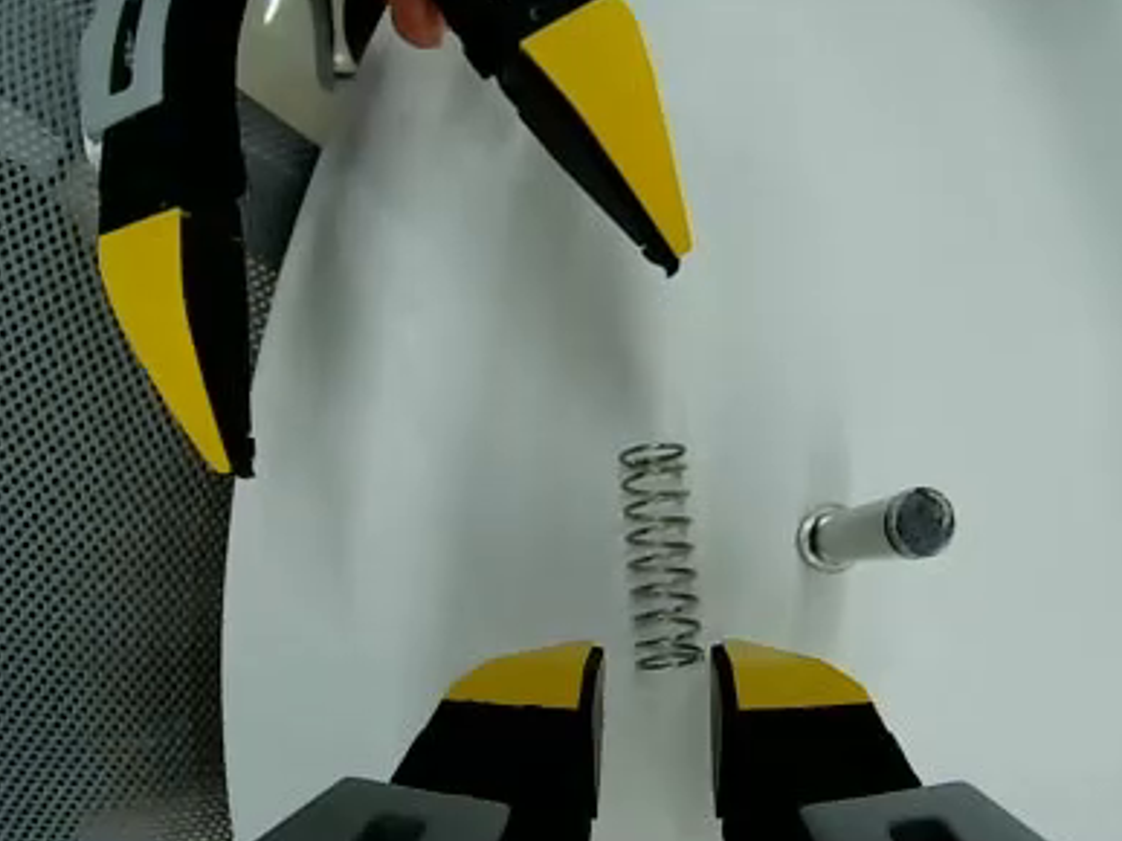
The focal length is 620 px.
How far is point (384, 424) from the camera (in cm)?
15.3
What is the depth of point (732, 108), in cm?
17.7
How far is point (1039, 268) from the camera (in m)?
0.157
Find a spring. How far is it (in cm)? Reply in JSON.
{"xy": [653, 471], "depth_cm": 14.5}
